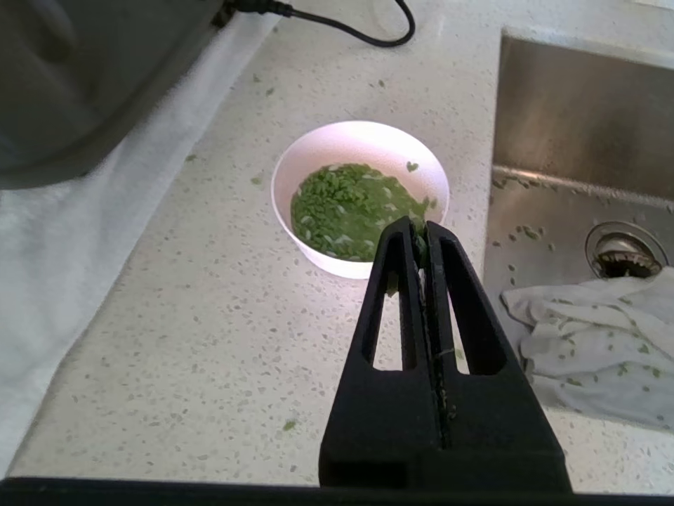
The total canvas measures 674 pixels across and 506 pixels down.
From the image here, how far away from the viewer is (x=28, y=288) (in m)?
0.34

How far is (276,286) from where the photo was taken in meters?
0.35

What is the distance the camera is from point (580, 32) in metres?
0.49

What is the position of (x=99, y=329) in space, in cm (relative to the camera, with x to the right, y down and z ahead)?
(-16.7, 5.4, 33.3)

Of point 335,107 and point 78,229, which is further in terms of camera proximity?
point 335,107

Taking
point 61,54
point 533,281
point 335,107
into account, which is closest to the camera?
point 61,54

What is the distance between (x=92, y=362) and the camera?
0.32 metres

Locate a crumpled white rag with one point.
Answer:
(655, 351)

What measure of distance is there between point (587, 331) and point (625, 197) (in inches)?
10.27

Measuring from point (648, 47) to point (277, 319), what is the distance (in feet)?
1.68

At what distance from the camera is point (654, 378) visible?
0.49 meters

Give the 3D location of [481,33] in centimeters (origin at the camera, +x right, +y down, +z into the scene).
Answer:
(16.2, -24.6, 49.3)

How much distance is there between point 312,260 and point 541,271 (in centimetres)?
37.8

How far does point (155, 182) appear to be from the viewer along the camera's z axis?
0.39 m

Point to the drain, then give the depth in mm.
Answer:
(623,249), 601 mm

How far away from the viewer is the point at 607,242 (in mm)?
609

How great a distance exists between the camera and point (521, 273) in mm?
579

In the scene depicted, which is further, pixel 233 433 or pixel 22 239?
pixel 22 239

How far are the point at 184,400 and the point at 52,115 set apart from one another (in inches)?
7.79
